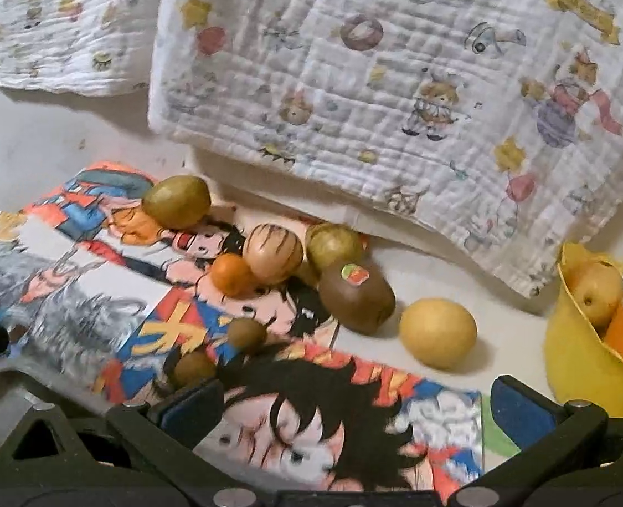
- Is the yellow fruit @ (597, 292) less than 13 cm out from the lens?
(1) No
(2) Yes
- (1) No
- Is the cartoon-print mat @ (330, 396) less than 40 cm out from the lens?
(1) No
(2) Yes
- (2) Yes
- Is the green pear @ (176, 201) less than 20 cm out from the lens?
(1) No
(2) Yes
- (1) No
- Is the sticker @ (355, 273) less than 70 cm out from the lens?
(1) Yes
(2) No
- (1) Yes
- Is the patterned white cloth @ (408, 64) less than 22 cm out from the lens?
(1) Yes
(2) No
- (2) No
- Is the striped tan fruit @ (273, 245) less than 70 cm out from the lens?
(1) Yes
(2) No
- (1) Yes
